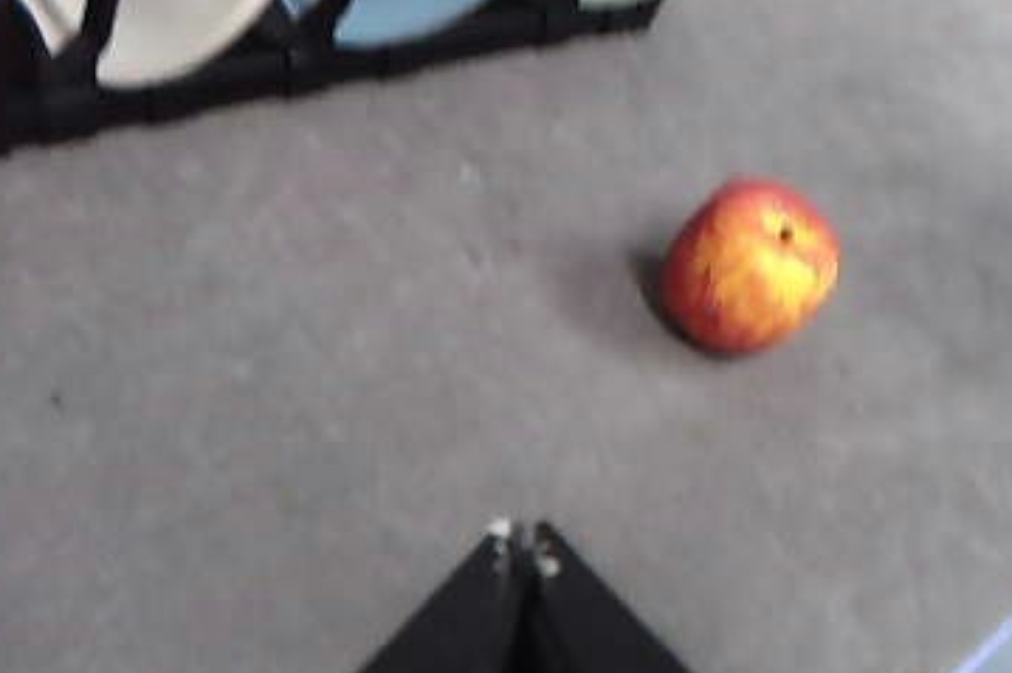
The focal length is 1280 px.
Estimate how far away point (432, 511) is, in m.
0.46
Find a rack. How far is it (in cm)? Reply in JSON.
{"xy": [9, 94], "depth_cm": 49.3}
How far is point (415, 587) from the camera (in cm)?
43.2
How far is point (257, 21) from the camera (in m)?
0.57
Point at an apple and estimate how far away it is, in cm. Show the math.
Position in the image: (756, 263)
Edge pixels: (686, 332), (811, 206)
Apparent size = sqrt((811 - 686)**2 + (332 - 206)**2) = 177 px
Physical size ~ 7.7 cm
Distance from the camera = focal length * physical size / apparent size = 1280 * 7.7 / 177 = 55.7 cm
